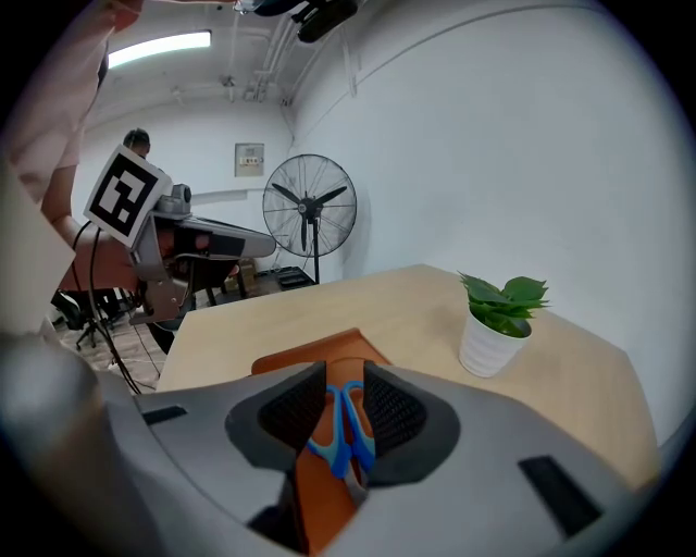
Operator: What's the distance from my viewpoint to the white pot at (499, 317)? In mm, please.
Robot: 169
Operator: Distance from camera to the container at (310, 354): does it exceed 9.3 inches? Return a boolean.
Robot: false
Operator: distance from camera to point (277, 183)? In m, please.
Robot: 1.056
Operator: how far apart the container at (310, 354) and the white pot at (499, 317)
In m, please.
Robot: 0.244
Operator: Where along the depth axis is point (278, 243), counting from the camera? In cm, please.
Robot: 124.8
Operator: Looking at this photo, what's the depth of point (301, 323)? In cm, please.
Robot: 34.2
